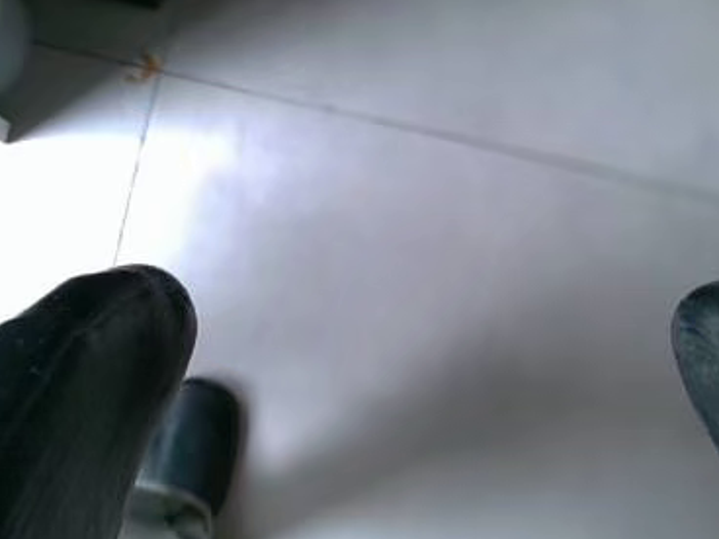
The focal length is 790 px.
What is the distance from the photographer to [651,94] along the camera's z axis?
0.696m

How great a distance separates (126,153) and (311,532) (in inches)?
13.50

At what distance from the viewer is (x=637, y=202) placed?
0.691 m

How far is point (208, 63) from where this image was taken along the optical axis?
0.652 metres

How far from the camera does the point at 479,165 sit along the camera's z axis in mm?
675

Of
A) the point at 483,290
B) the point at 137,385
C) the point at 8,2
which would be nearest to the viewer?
the point at 137,385

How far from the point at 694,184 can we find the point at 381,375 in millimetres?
329

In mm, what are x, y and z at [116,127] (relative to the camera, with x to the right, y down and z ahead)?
(-199, -116, 643)

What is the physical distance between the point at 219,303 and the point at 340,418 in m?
0.137

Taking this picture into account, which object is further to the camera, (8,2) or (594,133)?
(594,133)

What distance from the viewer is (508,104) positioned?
679mm

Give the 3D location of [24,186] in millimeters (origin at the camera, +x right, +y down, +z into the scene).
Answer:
(-270, -67, 635)

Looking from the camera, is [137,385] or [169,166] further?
[169,166]

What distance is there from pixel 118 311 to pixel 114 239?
0.585 metres

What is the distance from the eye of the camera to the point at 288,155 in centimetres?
65.8

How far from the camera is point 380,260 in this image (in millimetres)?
663

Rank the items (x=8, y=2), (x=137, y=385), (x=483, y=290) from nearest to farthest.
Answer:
1. (x=137, y=385)
2. (x=8, y=2)
3. (x=483, y=290)

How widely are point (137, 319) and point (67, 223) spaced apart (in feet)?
1.937

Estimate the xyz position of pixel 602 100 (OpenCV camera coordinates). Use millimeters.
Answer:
(216, -150, 689)

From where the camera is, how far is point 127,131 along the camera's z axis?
644 millimetres

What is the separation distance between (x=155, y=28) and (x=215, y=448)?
1.131 feet

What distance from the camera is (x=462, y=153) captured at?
2.209 ft
